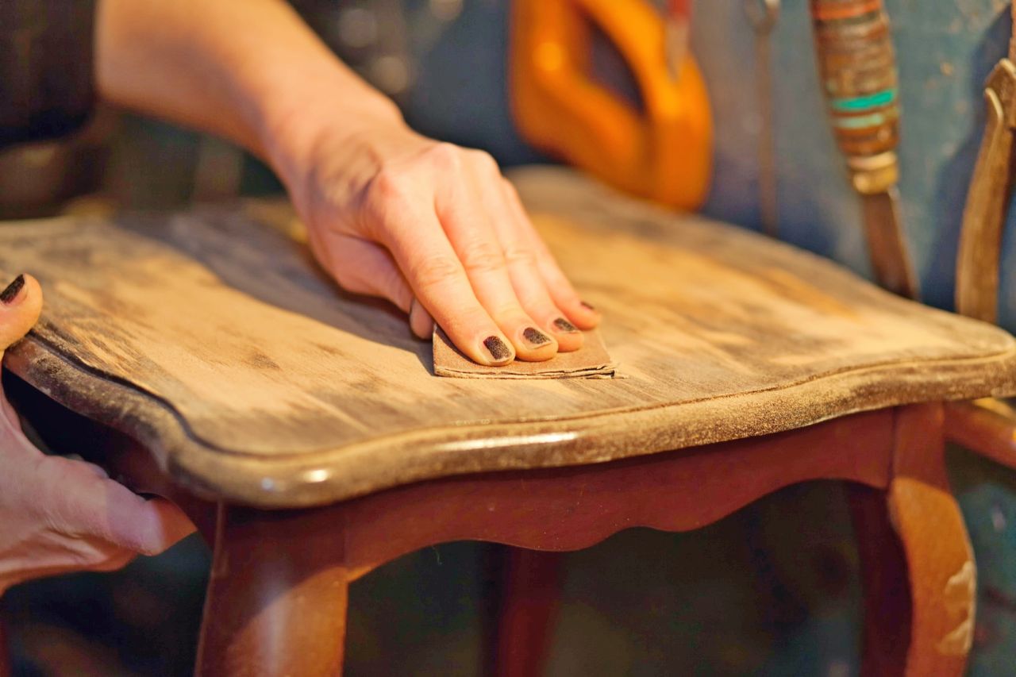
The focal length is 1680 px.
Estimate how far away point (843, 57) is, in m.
0.819
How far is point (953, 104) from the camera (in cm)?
80.5
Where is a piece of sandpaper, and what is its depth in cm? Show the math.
Location: (519, 369)
Edges: (434, 363), (617, 367)
Apparent size = √((617 - 434)² + (367 - 363)²) = 183 px
Actual size ≈ 7.5 cm
Depth = focal length × actual size / apparent size = 1680 × 7.5 / 183 = 68.9 cm
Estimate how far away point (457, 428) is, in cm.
62.7
